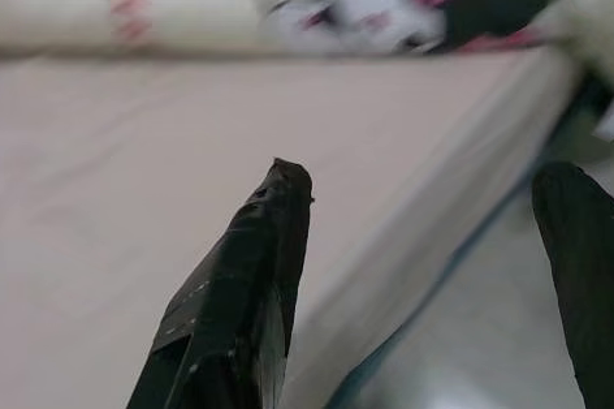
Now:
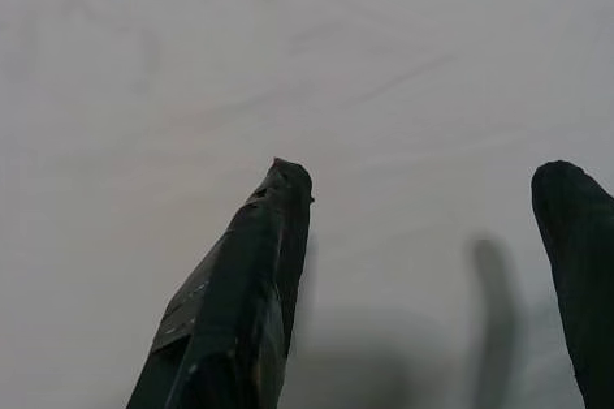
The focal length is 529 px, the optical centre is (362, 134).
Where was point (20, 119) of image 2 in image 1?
out of view
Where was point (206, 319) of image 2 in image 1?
on the gripper
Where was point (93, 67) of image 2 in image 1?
[9, 322]
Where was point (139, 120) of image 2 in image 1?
[44, 347]
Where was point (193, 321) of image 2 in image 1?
on the gripper
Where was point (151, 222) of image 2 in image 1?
[64, 400]
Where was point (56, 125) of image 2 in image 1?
[1, 364]
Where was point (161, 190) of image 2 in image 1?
[65, 382]
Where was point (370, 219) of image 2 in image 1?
hidden
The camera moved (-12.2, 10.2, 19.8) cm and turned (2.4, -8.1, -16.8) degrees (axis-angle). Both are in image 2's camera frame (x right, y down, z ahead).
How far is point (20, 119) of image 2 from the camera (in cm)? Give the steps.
In image 1: out of view, so can't triangulate
Depth ≈ 17.7 cm
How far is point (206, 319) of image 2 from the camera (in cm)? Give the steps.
In image 1: it moves with the camera, so can't triangulate
Depth ≈ 6.5 cm
